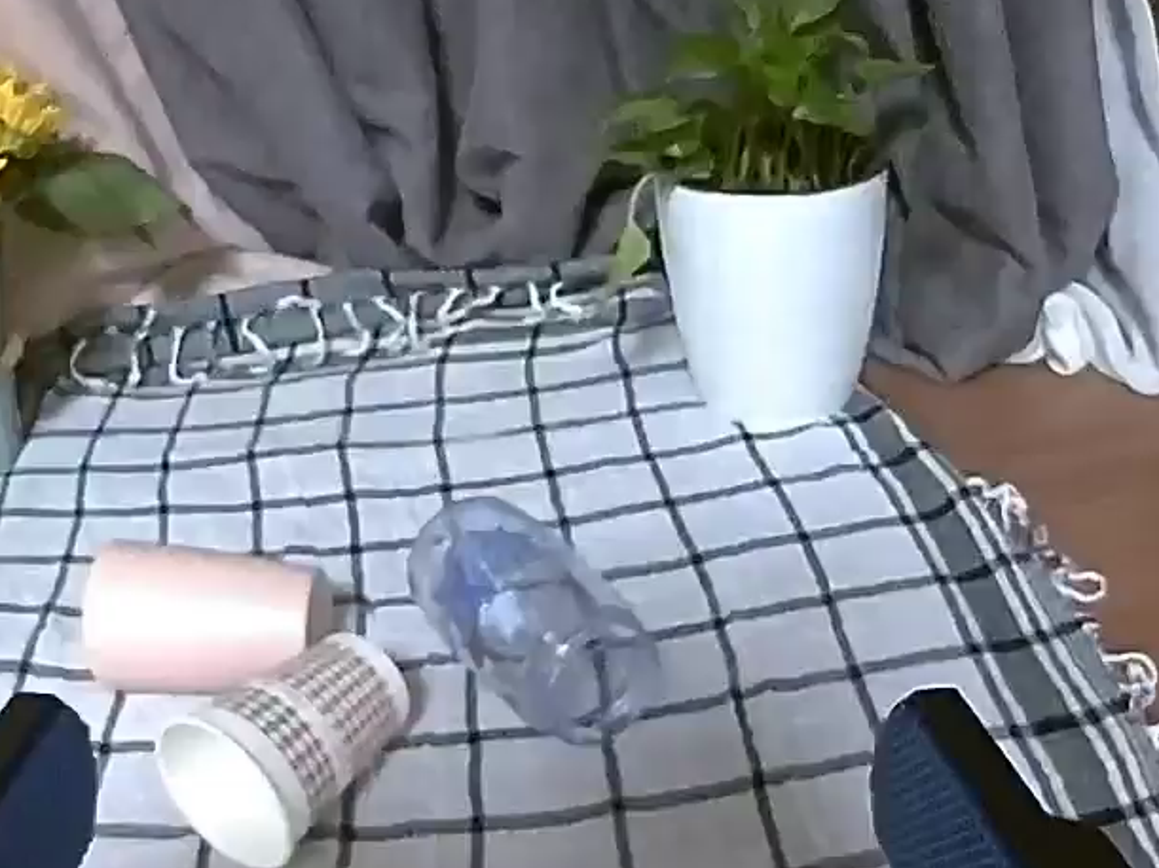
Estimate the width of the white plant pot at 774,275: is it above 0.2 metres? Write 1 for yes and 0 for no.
0

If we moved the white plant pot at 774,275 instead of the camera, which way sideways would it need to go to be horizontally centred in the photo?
left

